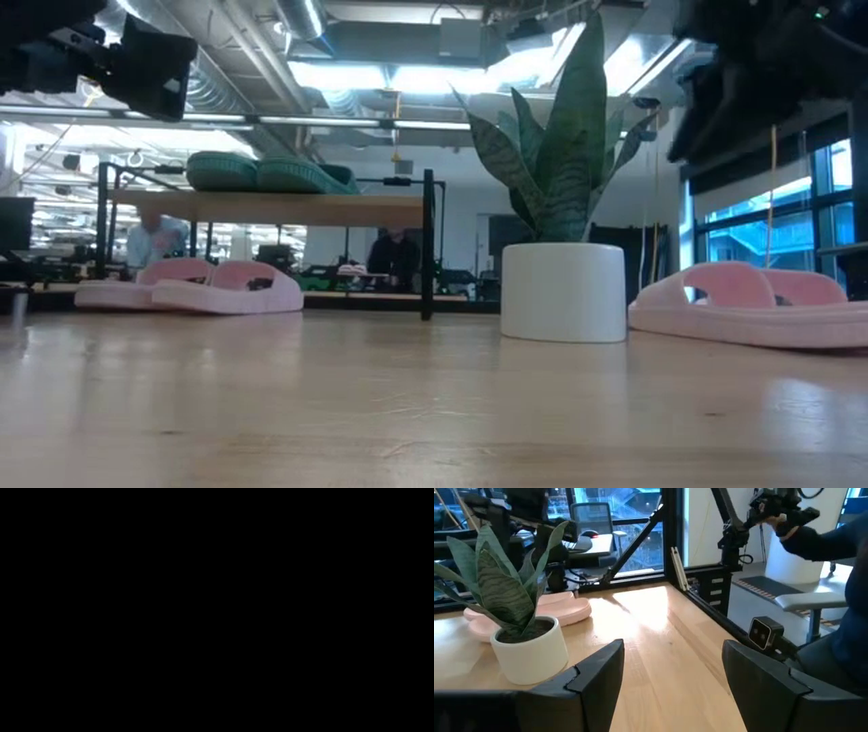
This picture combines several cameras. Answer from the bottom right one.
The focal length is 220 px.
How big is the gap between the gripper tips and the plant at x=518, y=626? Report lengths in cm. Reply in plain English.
About 30.1cm.
